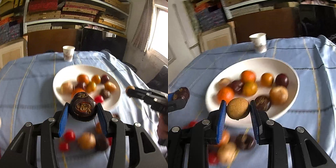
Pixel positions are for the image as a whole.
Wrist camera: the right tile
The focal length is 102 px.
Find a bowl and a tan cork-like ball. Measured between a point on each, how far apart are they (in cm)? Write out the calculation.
Bowl: pixel (290, 70), depth ≈ 26.1 cm
Tan cork-like ball: pixel (238, 108), depth ≈ 11.1 cm
Difference across the image ≈ 15.8 cm
Depth difference = 26.1 − 11.1 = 15.0 cm
Total distance = √(difference across the image² + depth difference²) = √(15.8² + 15.0²) = 21.8 cm
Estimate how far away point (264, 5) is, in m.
1.051
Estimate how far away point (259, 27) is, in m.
1.154
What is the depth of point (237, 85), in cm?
26.9
